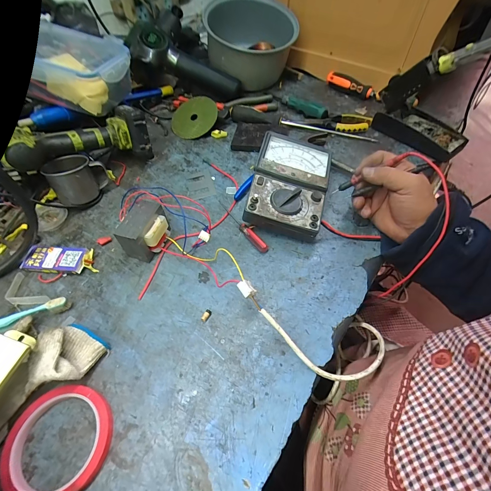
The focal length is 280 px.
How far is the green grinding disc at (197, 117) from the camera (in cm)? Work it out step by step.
Opposite edges: (172, 117), (217, 117)
True span parallel to the image plane ≈ 9.6 cm
Apparent span = 217 - 172 = 45 px
Distance from the camera = focal length * true span / apparent span = 280 * 9.6 / 45 = 59.7 cm
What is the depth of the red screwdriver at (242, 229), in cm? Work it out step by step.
Opposite edges: (219, 200), (266, 252)
True span parallel to the image plane ≈ 10.8 cm
Apparent span = sqrt((266 - 219)^2 + (252 - 200)^2) = 70 px
Distance from the camera = focal length * true span / apparent span = 280 * 10.8 / 70 = 43.2 cm
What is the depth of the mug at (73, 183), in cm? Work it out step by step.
Opposite edges: (40, 171), (107, 171)
True span parallel to the image plane ≈ 11.2 cm
Apparent span = 107 - 40 = 67 px
Distance from the camera = focal length * true span / apparent span = 280 * 11.2 / 67 = 46.8 cm
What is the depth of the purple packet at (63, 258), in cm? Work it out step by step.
Opposite edges: (19, 266), (98, 271)
True span parallel to the image plane ≈ 11.4 cm
Apparent span = sqrt((98 - 19)^2 + (271 - 266)^2) = 79 px
Distance from the camera = focal length * true span / apparent span = 280 * 11.4 / 79 = 40.4 cm
